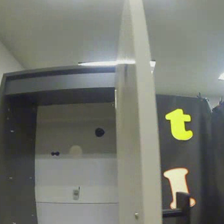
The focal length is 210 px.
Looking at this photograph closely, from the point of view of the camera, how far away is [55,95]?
0.69 m

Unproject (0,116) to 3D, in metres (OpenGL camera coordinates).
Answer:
(-0.329, 0.002, -0.572)

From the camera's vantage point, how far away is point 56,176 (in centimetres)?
75.8

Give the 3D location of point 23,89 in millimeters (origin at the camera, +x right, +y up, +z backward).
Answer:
(-275, 93, -625)

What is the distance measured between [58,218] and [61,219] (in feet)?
0.05

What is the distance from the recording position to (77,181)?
74.8cm

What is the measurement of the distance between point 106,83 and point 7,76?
1.080 ft

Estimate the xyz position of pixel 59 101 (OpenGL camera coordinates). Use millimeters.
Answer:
(-192, 52, -768)

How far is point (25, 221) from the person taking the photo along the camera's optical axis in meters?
0.58

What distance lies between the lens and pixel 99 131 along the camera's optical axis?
83.8cm

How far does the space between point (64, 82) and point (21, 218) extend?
20.13 inches

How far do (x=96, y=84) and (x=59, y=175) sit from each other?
41.8 cm

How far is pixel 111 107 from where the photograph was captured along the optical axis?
88.1 centimetres

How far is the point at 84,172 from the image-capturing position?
76.5 centimetres

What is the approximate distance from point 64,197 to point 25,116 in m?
0.38

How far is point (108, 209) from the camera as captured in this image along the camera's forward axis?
0.70m

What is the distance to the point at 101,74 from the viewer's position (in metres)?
0.64

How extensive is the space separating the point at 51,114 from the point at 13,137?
0.26 metres
